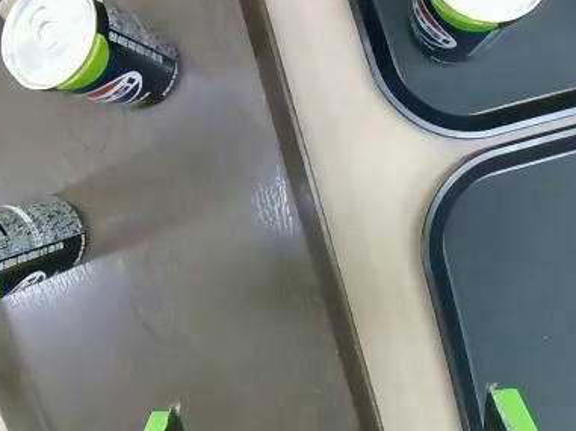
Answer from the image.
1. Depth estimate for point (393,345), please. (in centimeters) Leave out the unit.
33.7
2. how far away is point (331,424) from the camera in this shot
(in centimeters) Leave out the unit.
34.9
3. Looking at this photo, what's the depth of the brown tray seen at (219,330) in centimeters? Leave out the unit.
35.1
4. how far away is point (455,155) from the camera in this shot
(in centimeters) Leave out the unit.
31.5
